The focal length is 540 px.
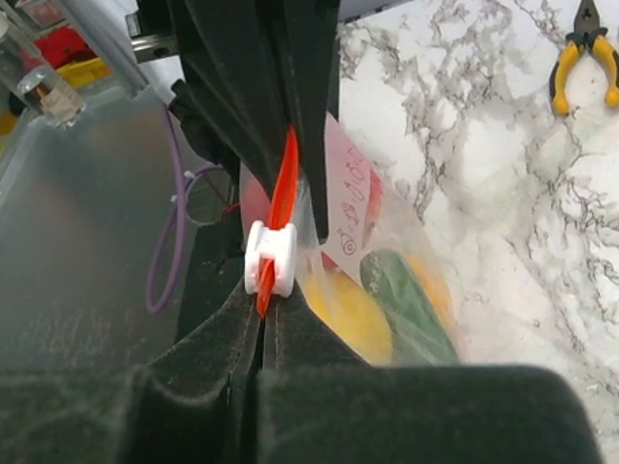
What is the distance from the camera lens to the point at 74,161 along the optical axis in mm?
762

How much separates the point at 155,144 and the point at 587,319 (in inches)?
21.11

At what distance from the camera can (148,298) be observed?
1.739ft

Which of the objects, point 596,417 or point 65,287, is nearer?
point 596,417

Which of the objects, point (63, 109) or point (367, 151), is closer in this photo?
point (367, 151)

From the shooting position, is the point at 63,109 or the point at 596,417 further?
the point at 63,109

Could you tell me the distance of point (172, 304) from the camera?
0.520 m

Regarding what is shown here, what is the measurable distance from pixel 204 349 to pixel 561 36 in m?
0.536

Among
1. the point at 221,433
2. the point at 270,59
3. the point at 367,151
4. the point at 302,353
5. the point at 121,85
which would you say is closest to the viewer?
the point at 221,433

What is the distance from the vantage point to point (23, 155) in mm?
843

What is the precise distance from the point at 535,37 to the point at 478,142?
0.140 meters

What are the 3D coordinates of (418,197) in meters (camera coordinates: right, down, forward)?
(0.095, -0.030, 0.472)

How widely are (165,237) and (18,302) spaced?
0.696 feet

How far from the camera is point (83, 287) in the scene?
0.591 metres

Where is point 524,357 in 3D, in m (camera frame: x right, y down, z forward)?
(0.142, 0.083, 0.362)

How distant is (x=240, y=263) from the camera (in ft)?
1.679

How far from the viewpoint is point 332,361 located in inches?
3.18

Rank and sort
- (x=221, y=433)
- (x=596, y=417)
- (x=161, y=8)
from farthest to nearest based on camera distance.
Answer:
(x=596, y=417), (x=161, y=8), (x=221, y=433)

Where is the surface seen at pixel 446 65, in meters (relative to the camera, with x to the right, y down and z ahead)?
(0.143, -0.173, 0.550)

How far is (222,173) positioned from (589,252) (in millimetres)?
379

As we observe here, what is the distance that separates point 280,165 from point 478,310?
0.897 feet

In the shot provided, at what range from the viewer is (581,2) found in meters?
0.512

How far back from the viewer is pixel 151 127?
72.1 centimetres
